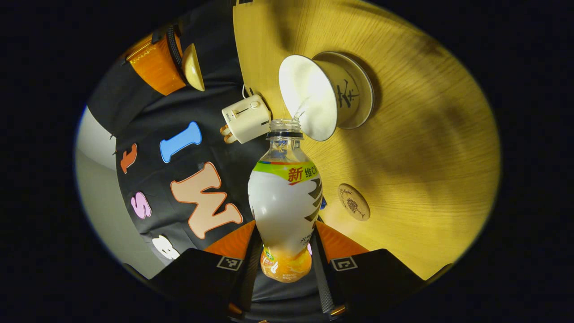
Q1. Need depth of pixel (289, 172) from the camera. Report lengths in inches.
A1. 3.5 inches

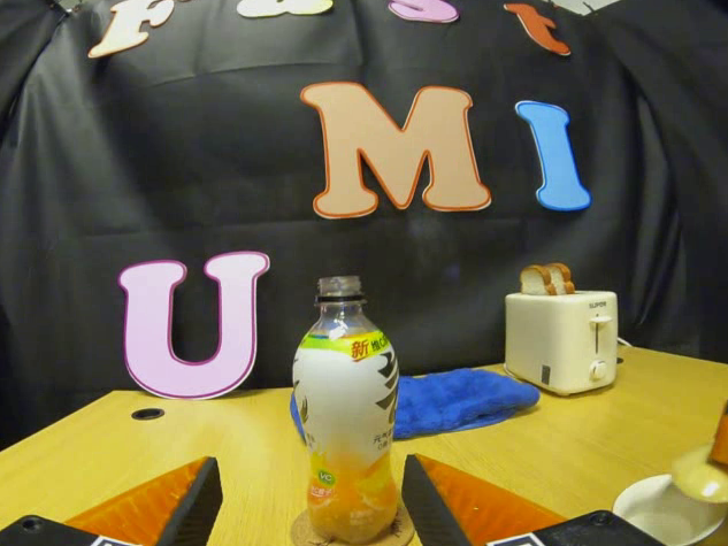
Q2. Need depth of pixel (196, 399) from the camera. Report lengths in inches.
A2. 20.9 inches

